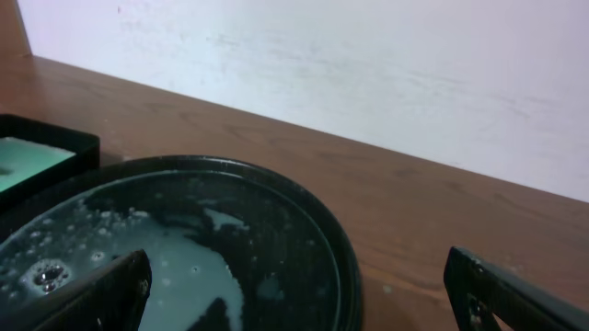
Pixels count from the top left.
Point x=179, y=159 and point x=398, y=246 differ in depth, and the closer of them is point x=398, y=246.
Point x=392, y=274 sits 31.8 cm from the camera.
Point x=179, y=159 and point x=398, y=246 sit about 31.3 cm from each other.
